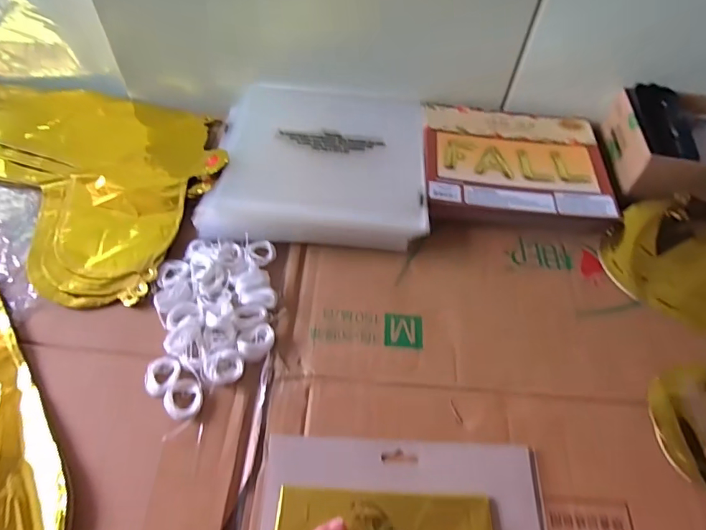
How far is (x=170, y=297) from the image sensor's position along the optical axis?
0.408 meters

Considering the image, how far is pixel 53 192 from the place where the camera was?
488mm

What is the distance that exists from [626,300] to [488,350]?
0.494 ft

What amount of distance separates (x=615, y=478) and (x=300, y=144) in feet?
1.381

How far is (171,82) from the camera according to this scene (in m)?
0.586

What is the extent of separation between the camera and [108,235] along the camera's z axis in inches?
17.91

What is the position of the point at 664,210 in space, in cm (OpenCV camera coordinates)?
(32.2, -5.7, 48.6)

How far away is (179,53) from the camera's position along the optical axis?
573 millimetres

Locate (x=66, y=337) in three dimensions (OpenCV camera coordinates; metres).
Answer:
(-0.242, 0.062, 0.397)

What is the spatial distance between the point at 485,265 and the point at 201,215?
0.279 metres

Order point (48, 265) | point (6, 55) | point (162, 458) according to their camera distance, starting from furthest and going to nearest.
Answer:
point (6, 55)
point (48, 265)
point (162, 458)

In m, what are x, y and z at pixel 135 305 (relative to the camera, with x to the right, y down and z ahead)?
(-0.193, 0.036, 0.418)

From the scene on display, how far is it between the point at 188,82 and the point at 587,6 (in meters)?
0.607

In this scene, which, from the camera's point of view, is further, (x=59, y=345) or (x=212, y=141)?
(x=212, y=141)

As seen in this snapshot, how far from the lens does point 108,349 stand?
0.390 meters

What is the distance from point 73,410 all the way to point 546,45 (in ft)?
2.707

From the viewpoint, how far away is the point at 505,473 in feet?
1.131

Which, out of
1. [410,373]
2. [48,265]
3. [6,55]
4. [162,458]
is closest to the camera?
[162,458]

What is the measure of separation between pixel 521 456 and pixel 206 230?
0.334 m

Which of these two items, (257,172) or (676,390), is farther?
(257,172)

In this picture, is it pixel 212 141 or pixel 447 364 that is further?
pixel 212 141

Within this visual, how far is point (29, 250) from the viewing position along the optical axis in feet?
1.452

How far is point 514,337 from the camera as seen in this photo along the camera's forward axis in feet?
1.367
